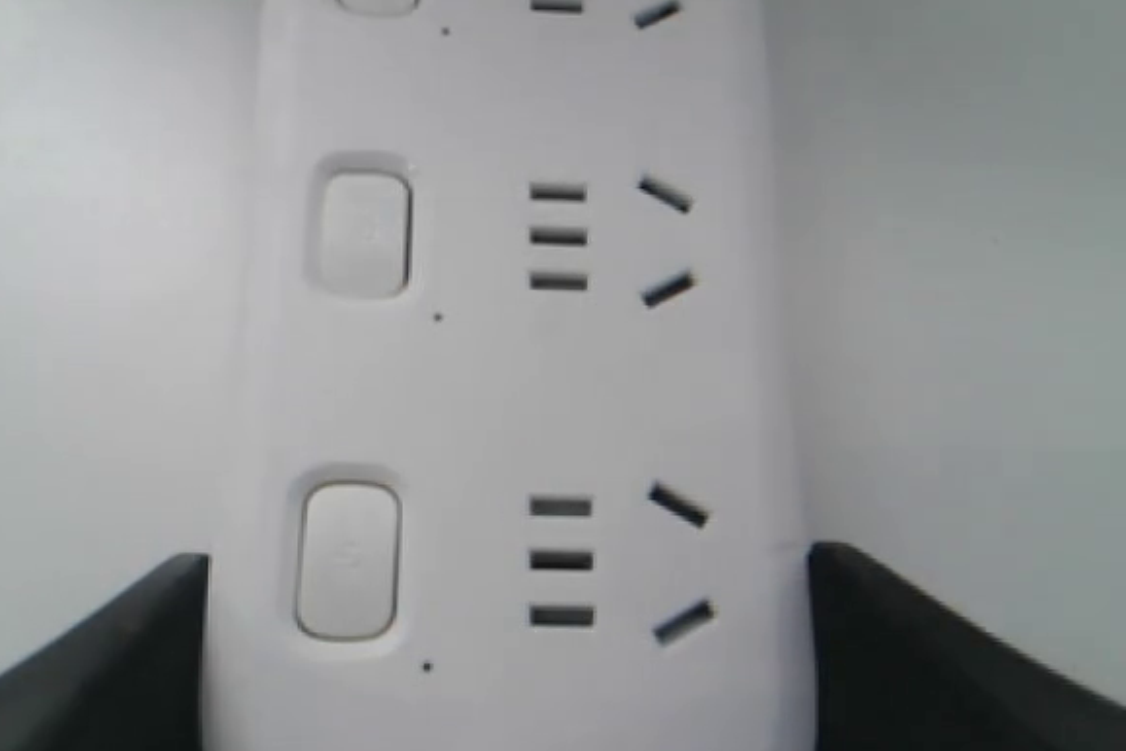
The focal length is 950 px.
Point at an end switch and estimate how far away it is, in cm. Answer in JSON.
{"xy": [351, 555], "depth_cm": 10.1}
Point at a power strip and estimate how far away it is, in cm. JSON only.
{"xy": [504, 718], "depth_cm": 9.7}
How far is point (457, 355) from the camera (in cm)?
10.7
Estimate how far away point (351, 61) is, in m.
0.117
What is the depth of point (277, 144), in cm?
11.4
